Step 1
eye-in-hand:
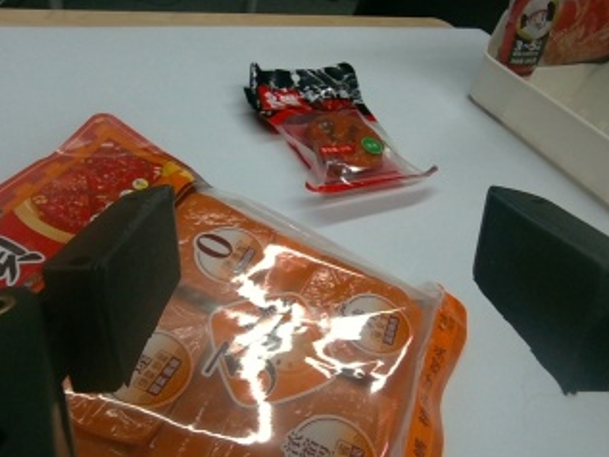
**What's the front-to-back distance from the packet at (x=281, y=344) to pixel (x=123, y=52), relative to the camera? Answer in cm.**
16.7 cm

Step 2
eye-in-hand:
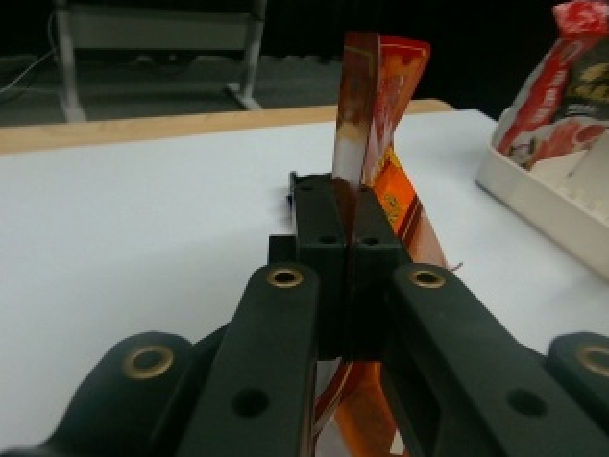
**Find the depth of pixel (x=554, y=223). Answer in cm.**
44.2 cm

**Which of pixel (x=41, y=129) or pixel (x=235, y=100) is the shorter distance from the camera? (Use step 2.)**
pixel (x=41, y=129)

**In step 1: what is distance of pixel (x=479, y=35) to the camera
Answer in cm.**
64.3 cm

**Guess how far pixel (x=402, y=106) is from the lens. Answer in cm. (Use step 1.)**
41.3 cm

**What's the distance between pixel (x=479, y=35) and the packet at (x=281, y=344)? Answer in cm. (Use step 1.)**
64.2 cm

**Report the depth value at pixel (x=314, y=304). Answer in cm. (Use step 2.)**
7.0 cm

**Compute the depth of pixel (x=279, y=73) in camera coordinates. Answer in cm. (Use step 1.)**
35.8 cm

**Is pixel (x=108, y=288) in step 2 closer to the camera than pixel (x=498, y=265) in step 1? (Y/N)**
N

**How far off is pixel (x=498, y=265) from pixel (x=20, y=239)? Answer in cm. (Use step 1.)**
21.1 cm

